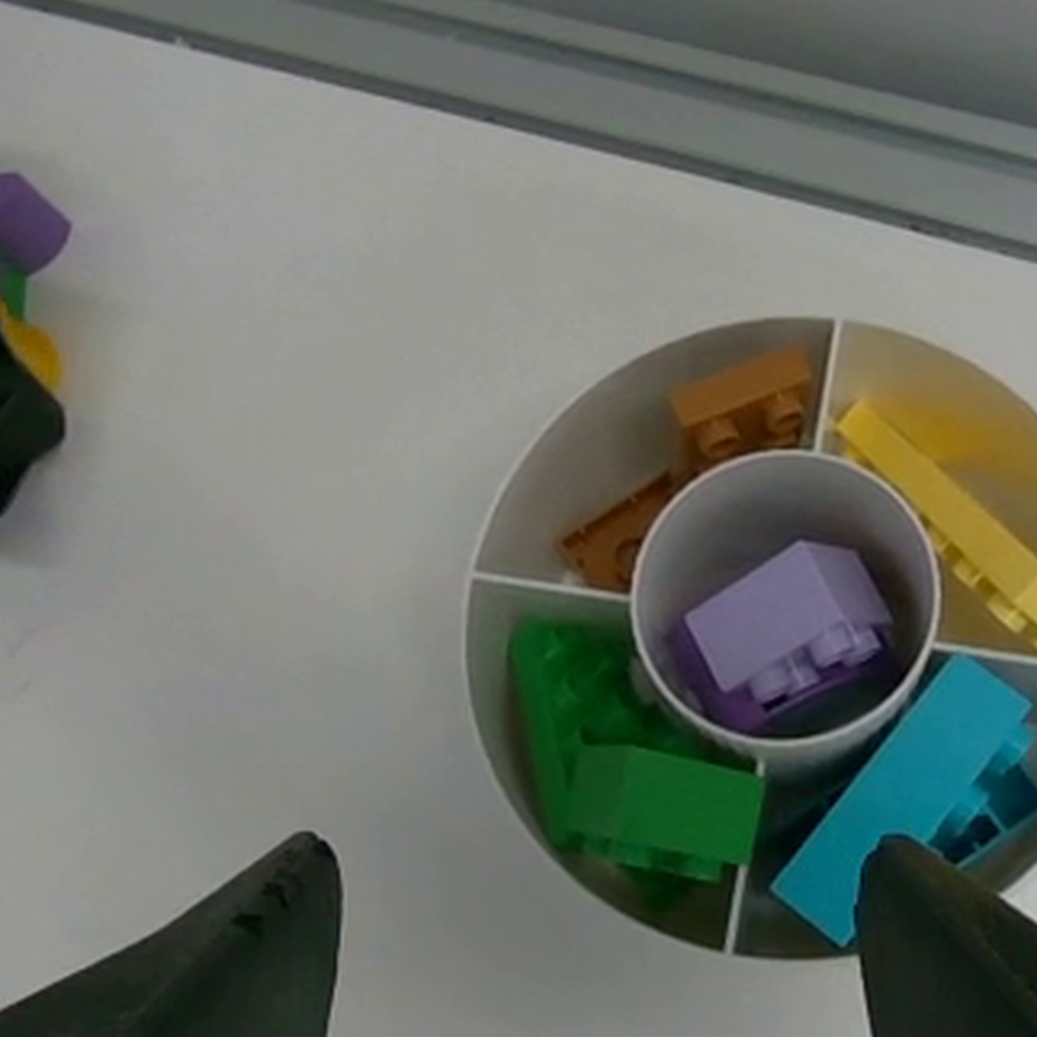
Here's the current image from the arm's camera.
Is the green lego at (672, 813) thinner than 0.5 inches in width? True or false?
Answer:
false
Within the camera frame, is the green lego at (672, 813) situated up or down from the lilac lego at (801, 627)?
Answer:
down
Without touching the camera, which way should the lilac lego at (801, 627) be moved sideways so that it's centred horizontally in the frame?
Answer:
left
